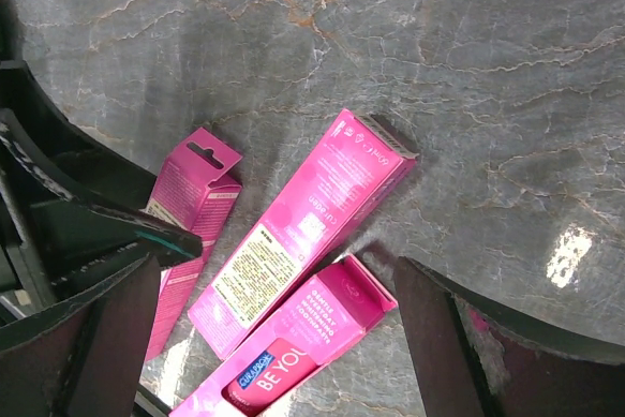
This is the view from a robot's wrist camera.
The fingertips would draw level with the bright pink carton at (342, 302) after a forward move of 0.8 in.
Counting only the direction the gripper points, the tabbed pink carton at (194, 193) is ahead of the jaw tips by 3.4 in.
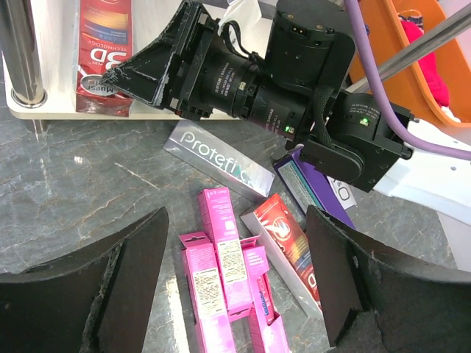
The fingertips would draw level with the metal leg at (457, 23) after a forward move of 11.0 in.
Counting only the direction the gripper points, the silver Protefix carton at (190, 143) is ahead of the jaw tips by 8.3 in.
